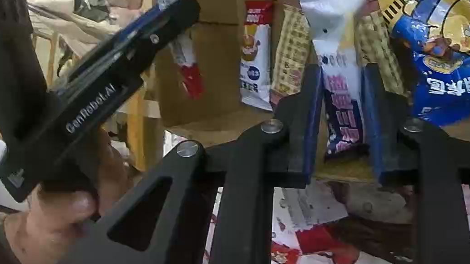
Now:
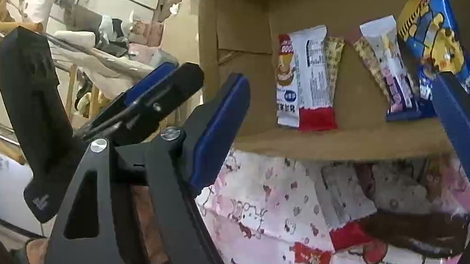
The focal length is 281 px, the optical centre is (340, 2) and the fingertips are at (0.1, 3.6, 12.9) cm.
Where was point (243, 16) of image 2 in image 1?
out of view
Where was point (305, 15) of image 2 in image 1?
out of view
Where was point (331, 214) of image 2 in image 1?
[297, 214]
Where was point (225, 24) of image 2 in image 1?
out of view
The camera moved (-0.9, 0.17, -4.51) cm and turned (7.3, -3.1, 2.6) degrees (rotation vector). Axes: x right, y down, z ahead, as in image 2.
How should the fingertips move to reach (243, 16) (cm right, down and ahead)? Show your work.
Match in image 1: out of view, so can't triangulate
Estimated depth ≈ 31.7 cm
Right of the camera ≈ -11.5 cm
Down from the camera ≈ 1.7 cm
Offset = (right, down, depth) - fingertips = (-11.5, 1.7, 31.7) - (0.1, 3.6, 12.9) = (-11.6, -1.9, 18.8) cm
If I closed now, would that point be between the fingertips? no
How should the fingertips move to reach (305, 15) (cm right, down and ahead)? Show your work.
Match in image 1: out of view, so can't triangulate
Estimated depth ≈ 31.8 cm
Right of the camera = (x - centre x) × depth / focal length = (305 - 340) × 31.8 / 281 = -4.0 cm
Down from the camera = (y - centre y) × depth / focal length = (15 - 2) × 31.8 / 281 = 1.5 cm
Offset = (right, down, depth) - fingertips = (-4.0, 1.5, 31.8) - (0.1, 3.6, 12.9) = (-4.1, -2.1, 18.9) cm
If I closed now, would that point be between the fingertips? no
